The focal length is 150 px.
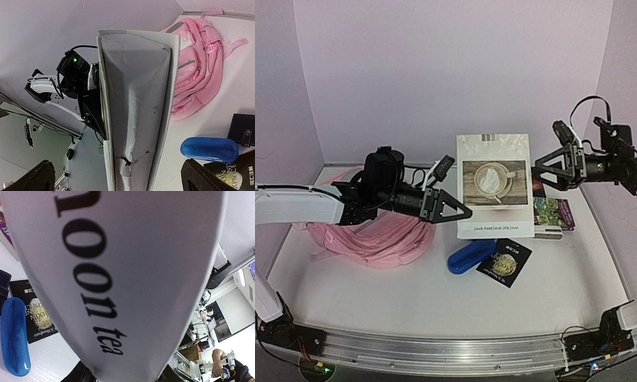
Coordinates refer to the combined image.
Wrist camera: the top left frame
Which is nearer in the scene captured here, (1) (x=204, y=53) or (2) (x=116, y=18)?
(1) (x=204, y=53)

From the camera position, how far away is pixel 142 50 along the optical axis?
0.236ft

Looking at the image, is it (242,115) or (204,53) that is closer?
(242,115)

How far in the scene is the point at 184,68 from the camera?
1.566ft

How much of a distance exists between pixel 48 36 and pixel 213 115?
2.605ft

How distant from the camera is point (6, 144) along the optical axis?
4.441 feet

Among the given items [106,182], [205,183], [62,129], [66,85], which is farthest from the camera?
[62,129]

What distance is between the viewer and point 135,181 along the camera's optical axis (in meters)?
0.11

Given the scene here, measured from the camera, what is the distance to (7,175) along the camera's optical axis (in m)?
1.29

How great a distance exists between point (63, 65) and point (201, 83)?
37.4 cm

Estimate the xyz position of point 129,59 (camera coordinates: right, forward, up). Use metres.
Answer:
(0.001, 0.073, 0.017)

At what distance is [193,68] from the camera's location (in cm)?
44.8

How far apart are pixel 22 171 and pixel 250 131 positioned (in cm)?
212.1

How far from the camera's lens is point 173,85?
83 mm

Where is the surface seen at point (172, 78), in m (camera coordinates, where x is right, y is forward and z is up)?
(0.025, 0.081, 0.009)

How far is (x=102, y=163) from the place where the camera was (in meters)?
0.67

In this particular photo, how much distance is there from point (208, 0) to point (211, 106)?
1.673 ft

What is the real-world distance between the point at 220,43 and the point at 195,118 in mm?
283

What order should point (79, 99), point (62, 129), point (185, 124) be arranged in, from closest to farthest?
point (79, 99), point (185, 124), point (62, 129)

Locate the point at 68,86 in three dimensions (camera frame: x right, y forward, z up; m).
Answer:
(-0.153, 0.383, 0.023)

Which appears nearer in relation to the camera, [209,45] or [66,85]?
[66,85]

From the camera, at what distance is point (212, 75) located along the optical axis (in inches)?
16.70

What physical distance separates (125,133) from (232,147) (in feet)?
1.06
